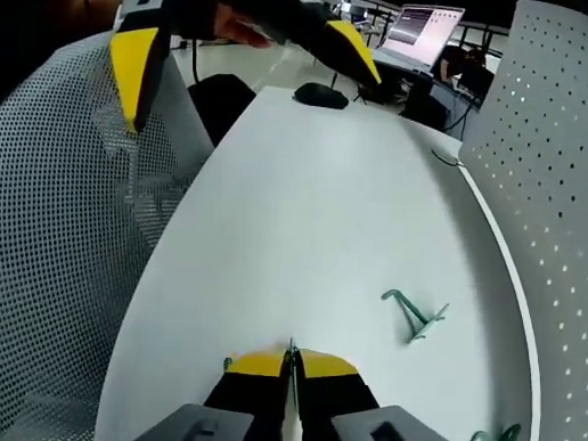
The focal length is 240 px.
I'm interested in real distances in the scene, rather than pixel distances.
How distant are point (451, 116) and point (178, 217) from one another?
2623 mm

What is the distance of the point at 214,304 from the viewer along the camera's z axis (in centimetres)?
14.2

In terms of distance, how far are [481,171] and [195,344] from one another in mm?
423

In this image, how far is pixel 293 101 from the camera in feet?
1.32

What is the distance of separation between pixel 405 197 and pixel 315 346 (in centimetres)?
19.6

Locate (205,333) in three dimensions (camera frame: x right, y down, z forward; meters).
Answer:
(-0.053, 0.068, 0.127)

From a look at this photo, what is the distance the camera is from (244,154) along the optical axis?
0.855 ft

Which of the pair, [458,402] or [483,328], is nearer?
[458,402]

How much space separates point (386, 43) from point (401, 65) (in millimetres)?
301

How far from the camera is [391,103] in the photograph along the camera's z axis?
3160 millimetres

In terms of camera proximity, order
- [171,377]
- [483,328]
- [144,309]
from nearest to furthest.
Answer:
[171,377]
[144,309]
[483,328]

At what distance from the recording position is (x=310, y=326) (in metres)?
0.14

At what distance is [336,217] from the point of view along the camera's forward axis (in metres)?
0.21

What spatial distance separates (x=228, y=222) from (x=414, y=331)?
16.7cm

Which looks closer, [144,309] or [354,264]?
[144,309]

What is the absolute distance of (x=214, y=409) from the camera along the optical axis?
1.95 inches

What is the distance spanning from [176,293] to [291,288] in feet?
0.26

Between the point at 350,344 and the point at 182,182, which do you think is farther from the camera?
the point at 182,182

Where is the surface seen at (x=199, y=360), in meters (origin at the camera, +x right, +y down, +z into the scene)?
(-0.055, 0.081, 0.115)

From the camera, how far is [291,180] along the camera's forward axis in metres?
0.24

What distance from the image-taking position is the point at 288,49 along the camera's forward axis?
14.892ft

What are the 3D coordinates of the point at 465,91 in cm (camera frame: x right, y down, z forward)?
(189.5, -146.4, 188.4)

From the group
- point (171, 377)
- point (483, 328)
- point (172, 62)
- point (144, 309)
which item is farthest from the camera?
point (172, 62)
